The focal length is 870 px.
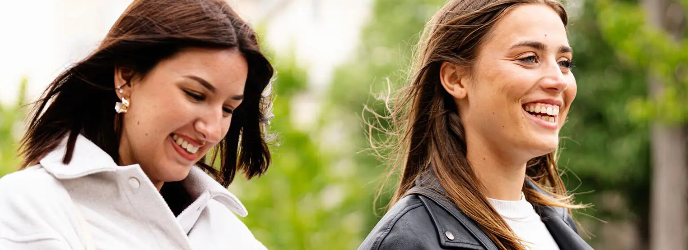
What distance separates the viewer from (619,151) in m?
15.9

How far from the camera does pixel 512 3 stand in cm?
286

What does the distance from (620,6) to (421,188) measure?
1092 cm

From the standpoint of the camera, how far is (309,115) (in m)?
23.6

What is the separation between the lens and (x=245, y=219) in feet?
45.9

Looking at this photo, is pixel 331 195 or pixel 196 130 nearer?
pixel 196 130

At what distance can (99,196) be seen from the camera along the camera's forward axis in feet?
7.44

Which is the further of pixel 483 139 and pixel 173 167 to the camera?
pixel 483 139

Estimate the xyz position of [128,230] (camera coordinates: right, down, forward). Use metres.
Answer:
(-0.56, 0.27, 2.26)

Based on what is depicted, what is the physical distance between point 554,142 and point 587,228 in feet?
59.4

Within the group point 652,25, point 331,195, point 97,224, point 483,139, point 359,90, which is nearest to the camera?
point 97,224

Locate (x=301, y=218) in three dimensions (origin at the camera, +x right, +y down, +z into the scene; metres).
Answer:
(-0.68, 1.52, 14.14)

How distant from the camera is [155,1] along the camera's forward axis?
2383 mm

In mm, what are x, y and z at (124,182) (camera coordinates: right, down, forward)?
(-568, 149, 2267)

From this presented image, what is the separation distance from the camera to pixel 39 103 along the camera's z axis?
2.46 m

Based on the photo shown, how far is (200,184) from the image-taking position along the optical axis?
8.50ft

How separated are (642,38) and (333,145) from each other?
25.1 feet

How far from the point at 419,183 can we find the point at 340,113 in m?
18.0

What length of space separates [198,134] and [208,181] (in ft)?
0.98

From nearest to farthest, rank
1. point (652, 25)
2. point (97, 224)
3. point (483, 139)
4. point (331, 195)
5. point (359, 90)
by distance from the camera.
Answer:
point (97, 224) → point (483, 139) → point (652, 25) → point (331, 195) → point (359, 90)

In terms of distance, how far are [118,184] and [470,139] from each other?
117 centimetres

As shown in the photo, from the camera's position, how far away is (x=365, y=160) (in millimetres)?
18634

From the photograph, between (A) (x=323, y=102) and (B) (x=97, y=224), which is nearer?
(B) (x=97, y=224)
